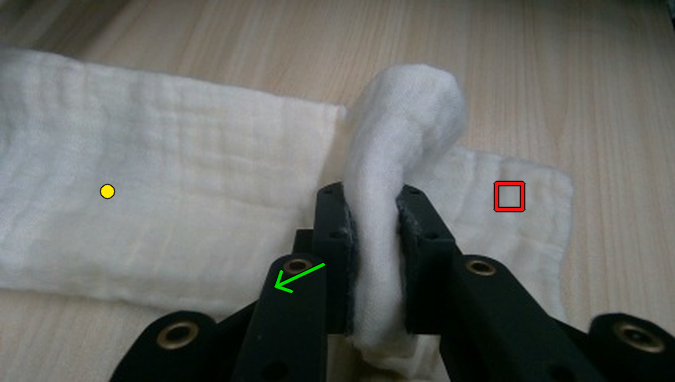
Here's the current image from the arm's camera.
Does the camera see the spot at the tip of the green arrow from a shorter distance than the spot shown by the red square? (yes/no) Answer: Yes.
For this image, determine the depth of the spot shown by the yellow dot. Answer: I'd say 9.5 cm.
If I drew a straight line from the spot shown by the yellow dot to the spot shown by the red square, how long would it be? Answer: Somewhere around 11.9 cm.
